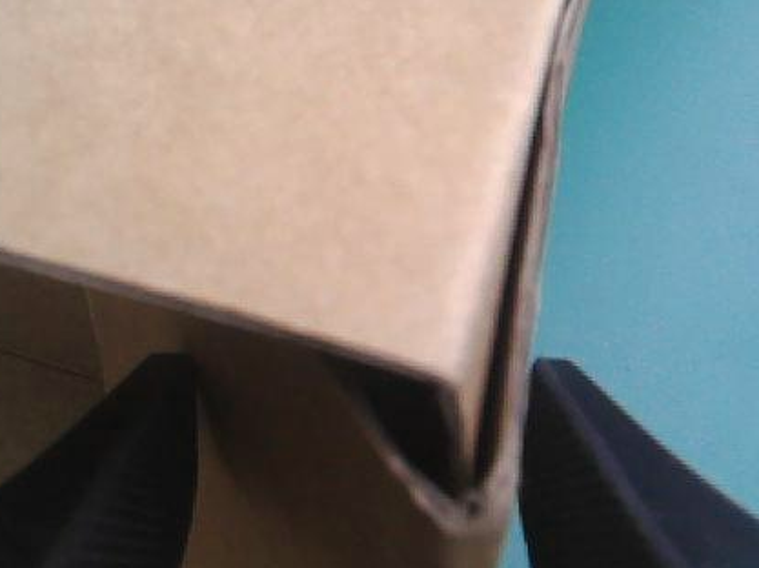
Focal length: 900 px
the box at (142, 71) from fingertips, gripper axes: 0.024 m to the left, 0.050 m up and 0.007 m back
